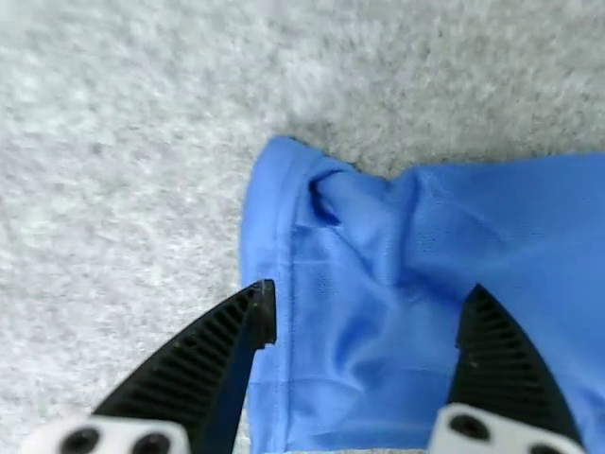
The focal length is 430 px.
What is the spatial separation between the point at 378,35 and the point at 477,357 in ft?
0.295

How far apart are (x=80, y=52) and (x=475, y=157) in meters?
0.127

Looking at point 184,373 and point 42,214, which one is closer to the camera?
point 184,373

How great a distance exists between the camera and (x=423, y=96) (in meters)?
0.133

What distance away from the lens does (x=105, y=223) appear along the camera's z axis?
156 millimetres

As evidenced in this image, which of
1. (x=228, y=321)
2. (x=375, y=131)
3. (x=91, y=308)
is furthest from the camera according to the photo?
(x=91, y=308)

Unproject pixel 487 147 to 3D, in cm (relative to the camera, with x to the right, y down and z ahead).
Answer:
(6.4, -2.5, 14.1)

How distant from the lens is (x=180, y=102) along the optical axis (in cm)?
13.4

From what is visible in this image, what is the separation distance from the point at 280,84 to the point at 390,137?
3.9 centimetres

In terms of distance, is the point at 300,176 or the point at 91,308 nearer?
the point at 300,176

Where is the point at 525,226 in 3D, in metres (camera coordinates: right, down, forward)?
(0.075, 0.001, 0.139)

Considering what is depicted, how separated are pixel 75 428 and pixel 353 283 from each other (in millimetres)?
99

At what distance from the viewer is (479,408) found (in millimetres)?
82

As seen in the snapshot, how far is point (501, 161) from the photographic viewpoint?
142 millimetres

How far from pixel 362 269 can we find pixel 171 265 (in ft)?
0.240

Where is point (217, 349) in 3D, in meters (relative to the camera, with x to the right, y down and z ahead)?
(-0.017, 0.029, 0.100)

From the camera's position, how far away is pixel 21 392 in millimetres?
204

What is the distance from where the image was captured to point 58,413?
21.1cm

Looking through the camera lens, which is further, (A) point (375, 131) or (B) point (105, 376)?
(B) point (105, 376)

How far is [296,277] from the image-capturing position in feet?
0.496

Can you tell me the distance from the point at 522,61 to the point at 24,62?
0.484ft

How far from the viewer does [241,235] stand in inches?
6.10

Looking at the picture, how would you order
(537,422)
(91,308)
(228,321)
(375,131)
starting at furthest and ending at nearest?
1. (91,308)
2. (375,131)
3. (228,321)
4. (537,422)
